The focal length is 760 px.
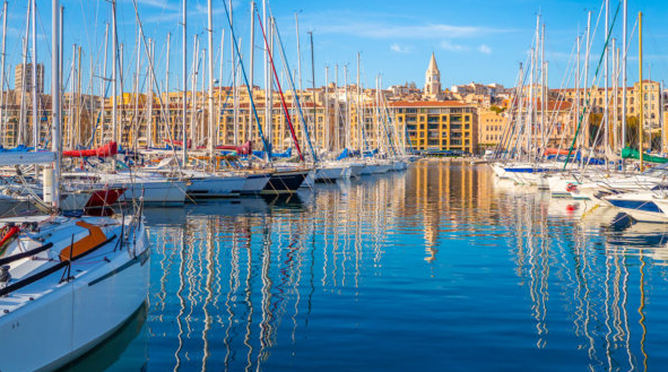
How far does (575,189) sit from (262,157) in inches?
780

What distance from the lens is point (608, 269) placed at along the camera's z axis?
50.0 ft

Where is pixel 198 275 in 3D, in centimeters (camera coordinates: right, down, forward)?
(-263, 173, 1485)

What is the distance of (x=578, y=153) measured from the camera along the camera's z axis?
42.8m

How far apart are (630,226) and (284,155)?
33469 mm

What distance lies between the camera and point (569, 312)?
1132 centimetres

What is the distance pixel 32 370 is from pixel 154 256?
32.9ft

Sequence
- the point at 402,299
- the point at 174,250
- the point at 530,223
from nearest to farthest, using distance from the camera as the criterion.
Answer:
the point at 402,299 < the point at 174,250 < the point at 530,223

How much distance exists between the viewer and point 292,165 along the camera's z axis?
40513 millimetres

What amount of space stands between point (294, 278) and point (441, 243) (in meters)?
6.38

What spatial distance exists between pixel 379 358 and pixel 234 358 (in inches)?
67.4

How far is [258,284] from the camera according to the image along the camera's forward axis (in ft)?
45.4

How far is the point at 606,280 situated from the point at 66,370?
32.0ft

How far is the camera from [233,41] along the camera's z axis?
3570cm

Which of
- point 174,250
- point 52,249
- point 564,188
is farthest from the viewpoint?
point 564,188

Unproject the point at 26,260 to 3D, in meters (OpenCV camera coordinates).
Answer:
(-3.52, 0.85, 8.84)

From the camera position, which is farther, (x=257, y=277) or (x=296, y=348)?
(x=257, y=277)

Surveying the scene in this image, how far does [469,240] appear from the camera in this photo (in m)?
20.4

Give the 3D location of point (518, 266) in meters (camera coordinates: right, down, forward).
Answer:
(3.88, 1.69, 15.84)

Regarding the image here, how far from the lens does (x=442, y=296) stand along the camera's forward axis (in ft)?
41.6

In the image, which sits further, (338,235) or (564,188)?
(564,188)

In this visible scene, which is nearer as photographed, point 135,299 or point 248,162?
point 135,299

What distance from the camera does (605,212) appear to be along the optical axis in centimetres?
2775
